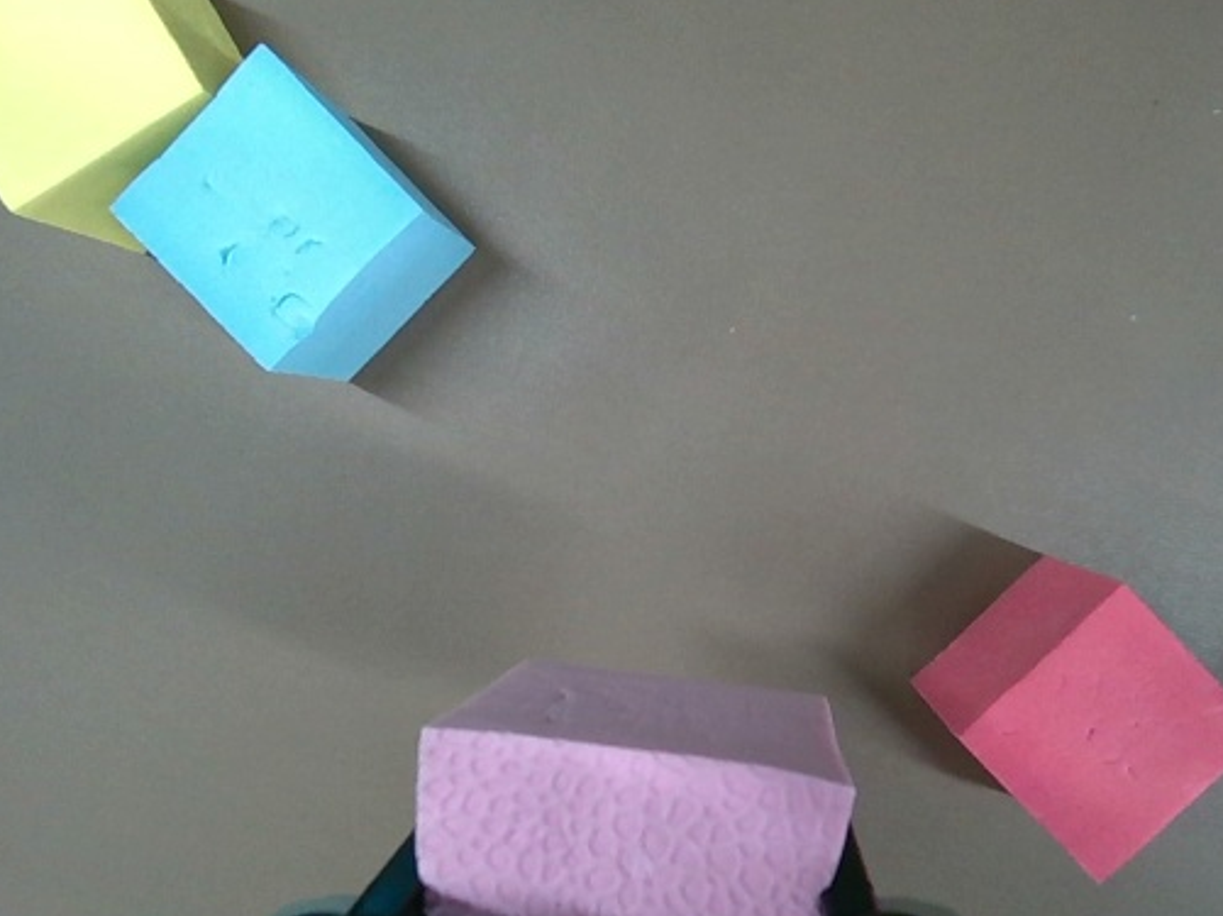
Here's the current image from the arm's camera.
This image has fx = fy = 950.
Moving the yellow cube @ x=69, y=50 toward the pink foam cube @ x=628, y=836: is that a move to the left or to the right in this view? -> Right
How does the pink block @ x=1067, y=690 compare with the pink foam cube @ x=628, y=836 in distance from the camera? Answer closer or farther. -> Farther
What horizontal direction, left or right, takes the pink block @ x=1067, y=690 to the pink foam cube @ x=628, y=836 in this picture? -> Left
If the pink block @ x=1067, y=690 were picked up and set down at the light blue block @ x=272, y=208, which way would it have moved across the image: left or right? -> Left
Ignoring left and right, is the yellow cube @ x=69, y=50 up or down from the pink foam cube @ x=628, y=836 in the picture? -> Up
Is the pink block @ x=1067, y=690 narrow enough for fingers limited to a 5cm opening? -> No
Up or down: where is the pink foam cube @ x=628, y=836 in the image relative to the light blue block @ x=272, y=208? -> Down
